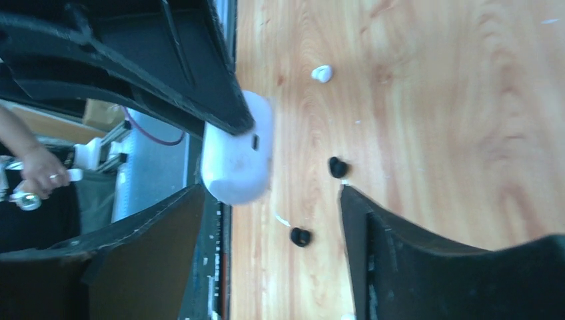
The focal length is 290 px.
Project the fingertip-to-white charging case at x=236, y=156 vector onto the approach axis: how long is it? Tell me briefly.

Roughly 1.6 cm ahead of the tips.

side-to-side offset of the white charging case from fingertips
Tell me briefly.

Around 1.7 cm to the left.

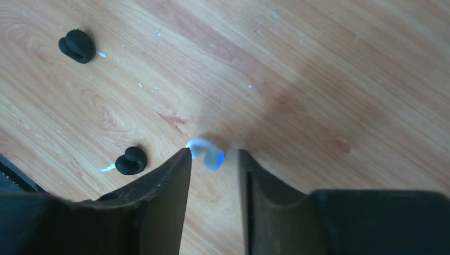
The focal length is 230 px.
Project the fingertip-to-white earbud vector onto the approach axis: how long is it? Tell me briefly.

Roughly 1.3 cm ahead of the tips.

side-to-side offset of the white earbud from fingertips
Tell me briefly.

Around 1.0 cm to the left.

